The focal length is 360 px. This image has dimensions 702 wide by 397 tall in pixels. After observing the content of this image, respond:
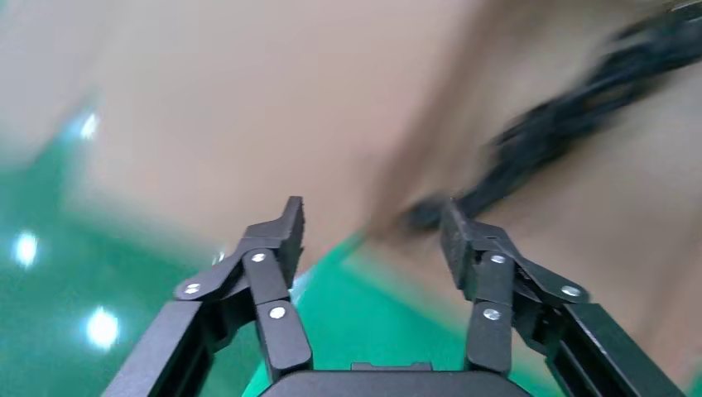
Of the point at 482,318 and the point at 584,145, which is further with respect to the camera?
the point at 584,145

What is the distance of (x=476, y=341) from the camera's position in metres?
0.078

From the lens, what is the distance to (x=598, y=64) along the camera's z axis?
22.4 centimetres

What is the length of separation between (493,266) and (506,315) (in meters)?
0.022

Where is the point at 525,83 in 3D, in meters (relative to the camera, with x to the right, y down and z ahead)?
(0.116, -0.080, 0.240)

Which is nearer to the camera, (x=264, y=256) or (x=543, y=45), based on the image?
(x=264, y=256)

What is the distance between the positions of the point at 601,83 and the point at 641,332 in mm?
150

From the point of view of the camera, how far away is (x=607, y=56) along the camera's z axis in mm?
222

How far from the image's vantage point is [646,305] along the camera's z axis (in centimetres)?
20.7

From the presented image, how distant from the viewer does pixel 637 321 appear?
20.7 cm

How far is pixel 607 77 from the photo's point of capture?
22.0cm

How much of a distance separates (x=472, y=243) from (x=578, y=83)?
0.176m

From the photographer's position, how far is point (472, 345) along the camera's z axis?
7.7 cm

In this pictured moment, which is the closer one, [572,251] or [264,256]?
[264,256]

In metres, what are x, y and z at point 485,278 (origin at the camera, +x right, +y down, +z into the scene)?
(0.037, 0.021, 0.099)

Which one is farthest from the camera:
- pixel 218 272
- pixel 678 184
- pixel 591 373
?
pixel 678 184

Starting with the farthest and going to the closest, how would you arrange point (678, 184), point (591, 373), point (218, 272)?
1. point (678, 184)
2. point (218, 272)
3. point (591, 373)

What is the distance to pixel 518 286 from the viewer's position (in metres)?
0.104

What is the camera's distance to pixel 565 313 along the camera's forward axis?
89 mm

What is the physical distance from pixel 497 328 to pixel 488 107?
0.201 m

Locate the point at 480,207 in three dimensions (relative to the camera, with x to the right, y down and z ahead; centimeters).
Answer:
(8.6, 0.3, 24.0)

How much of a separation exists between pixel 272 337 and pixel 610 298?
22.1 cm

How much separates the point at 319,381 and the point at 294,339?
0.049 ft
